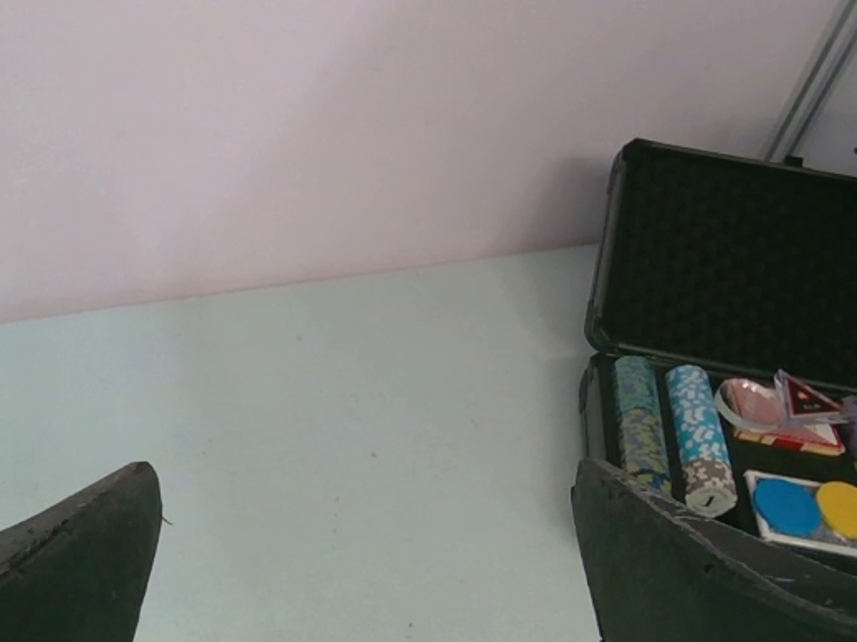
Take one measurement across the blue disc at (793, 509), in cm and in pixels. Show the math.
Actual size ≈ 5.1 cm
Edges: (753, 499), (819, 516)
Apparent size = √((819 − 753)² + (516 − 499)²) = 68 px
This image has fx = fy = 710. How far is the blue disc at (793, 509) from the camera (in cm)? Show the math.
Depth = focal length × actual size ÷ apparent size = 710 × 5.1 ÷ 68 = 53.2 cm
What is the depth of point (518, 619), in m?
0.529
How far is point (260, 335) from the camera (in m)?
0.712
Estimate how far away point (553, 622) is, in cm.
53.1
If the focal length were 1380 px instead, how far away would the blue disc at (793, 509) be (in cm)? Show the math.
Depth = focal length × actual size ÷ apparent size = 1380 × 5.1 ÷ 68 = 103.5 cm
